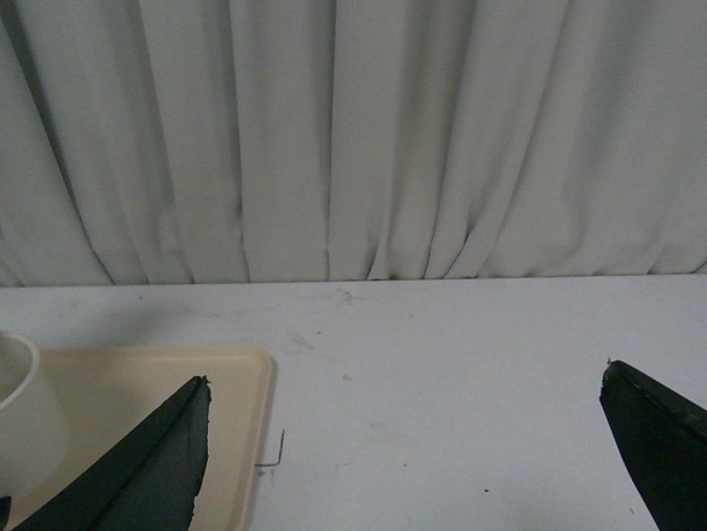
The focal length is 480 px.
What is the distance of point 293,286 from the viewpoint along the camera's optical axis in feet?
2.013

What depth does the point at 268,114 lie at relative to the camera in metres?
0.478

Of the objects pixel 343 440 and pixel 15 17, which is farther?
pixel 15 17

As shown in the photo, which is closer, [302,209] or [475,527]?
[475,527]

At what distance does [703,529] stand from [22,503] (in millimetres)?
423

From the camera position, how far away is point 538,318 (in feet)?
1.821

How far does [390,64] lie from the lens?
0.447 meters

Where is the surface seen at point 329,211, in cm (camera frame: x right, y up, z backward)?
(-2.8, 6.2, -55.4)

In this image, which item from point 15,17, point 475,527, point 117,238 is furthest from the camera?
point 117,238

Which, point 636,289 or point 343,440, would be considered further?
point 636,289

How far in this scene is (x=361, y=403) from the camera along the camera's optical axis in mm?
444

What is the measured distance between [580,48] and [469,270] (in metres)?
0.272

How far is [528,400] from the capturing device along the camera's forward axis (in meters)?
0.447

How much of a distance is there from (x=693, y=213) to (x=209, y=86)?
56.2 centimetres

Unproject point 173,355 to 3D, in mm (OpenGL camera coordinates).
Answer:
(-186, -92, -492)

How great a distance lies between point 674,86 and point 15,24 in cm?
64.0

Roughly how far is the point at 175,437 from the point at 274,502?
1.025ft

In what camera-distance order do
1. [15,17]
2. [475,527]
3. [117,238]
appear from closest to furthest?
[475,527]
[15,17]
[117,238]

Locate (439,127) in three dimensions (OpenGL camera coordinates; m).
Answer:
(0.090, 0.144, -0.506)

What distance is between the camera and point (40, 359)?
0.332 m

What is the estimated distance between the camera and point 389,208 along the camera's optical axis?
1.770 ft

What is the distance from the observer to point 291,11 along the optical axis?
0.431m

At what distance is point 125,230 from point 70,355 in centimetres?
15.5
